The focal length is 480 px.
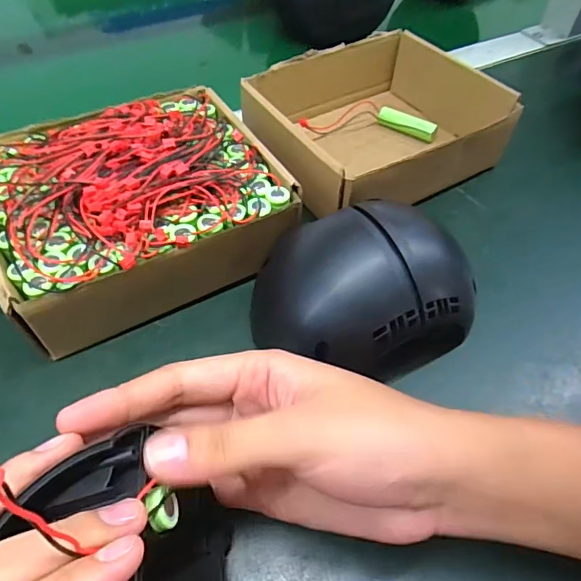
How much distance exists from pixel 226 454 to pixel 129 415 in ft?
0.13

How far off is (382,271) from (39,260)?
0.17 meters

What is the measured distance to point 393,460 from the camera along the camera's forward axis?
15.5 cm

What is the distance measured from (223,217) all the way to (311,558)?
17.2 cm

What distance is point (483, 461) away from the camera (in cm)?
16.6

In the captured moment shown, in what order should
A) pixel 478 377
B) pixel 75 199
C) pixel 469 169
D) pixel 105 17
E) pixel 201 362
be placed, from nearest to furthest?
pixel 201 362 → pixel 75 199 → pixel 469 169 → pixel 105 17 → pixel 478 377

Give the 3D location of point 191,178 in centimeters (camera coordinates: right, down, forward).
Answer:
(-5.5, -6.2, 26.8)

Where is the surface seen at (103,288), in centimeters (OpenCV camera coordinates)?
(-9.4, -0.1, 24.3)

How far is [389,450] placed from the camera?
0.16m

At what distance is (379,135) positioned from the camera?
40.1 cm

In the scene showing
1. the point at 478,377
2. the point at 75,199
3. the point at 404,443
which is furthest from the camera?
the point at 478,377

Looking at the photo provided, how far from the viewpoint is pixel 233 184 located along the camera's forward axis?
0.899 feet

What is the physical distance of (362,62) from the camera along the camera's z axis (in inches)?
15.99

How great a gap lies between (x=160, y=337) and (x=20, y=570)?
0.565 ft

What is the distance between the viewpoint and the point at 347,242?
0.809 ft

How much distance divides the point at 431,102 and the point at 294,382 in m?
0.32

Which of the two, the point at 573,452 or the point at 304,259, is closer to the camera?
the point at 573,452

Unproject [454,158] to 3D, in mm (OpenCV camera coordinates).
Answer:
(113, -91, 330)

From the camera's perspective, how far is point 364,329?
0.23 meters

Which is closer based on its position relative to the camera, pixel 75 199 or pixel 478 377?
pixel 75 199

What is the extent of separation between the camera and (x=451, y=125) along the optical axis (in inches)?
15.86

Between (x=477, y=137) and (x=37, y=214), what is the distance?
0.28 meters

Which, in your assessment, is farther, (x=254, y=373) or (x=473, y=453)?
(x=254, y=373)
